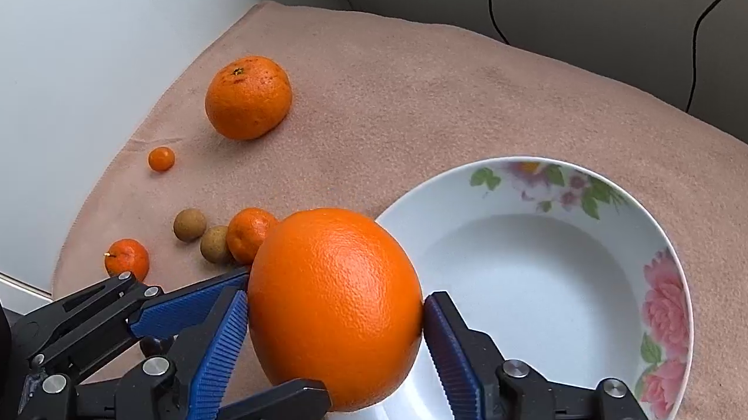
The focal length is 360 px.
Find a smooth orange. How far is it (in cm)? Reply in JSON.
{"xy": [248, 96], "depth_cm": 25.9}
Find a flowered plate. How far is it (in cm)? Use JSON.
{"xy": [550, 258], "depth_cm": 15.5}
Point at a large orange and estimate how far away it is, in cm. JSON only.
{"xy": [334, 290], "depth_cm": 10.5}
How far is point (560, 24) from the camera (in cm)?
29.3
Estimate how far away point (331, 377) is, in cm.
10.0
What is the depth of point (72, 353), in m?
0.111
